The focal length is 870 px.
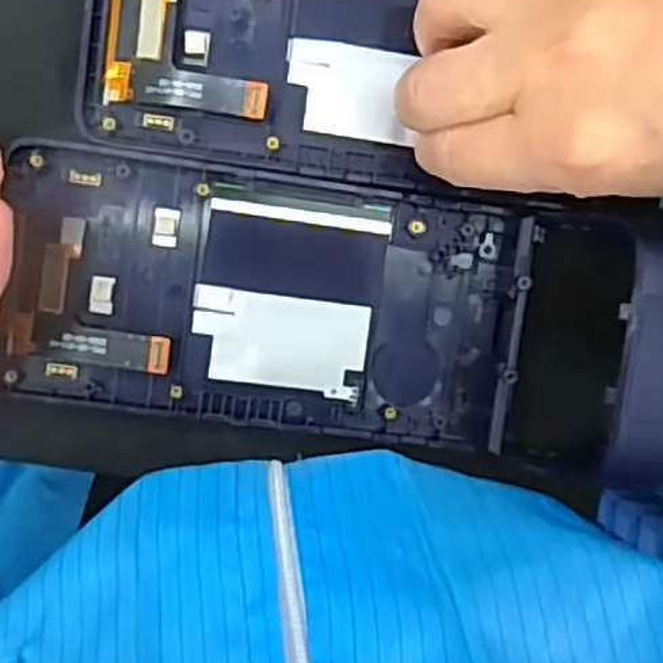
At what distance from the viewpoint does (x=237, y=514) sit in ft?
0.751

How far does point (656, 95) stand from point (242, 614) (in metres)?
0.154

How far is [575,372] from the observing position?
28.6 cm

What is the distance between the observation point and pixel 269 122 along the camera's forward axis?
27.5cm

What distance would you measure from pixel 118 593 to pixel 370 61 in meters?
0.175

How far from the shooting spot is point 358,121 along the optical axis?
277 mm

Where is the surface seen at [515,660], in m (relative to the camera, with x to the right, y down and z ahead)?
(0.043, 0.076, 0.200)

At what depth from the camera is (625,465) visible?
250 millimetres

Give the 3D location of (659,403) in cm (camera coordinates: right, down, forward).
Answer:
(9.5, 2.1, 24.9)

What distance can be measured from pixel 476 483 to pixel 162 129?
14.5cm

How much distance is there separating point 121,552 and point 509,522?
0.101m

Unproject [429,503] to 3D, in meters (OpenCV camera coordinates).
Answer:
(0.027, 0.047, 0.235)

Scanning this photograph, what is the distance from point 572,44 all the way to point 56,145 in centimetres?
15.8

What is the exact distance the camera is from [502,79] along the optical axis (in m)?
0.209

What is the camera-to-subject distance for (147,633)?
0.690 feet

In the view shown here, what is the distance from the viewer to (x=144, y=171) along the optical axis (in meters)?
0.272

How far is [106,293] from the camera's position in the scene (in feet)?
0.902
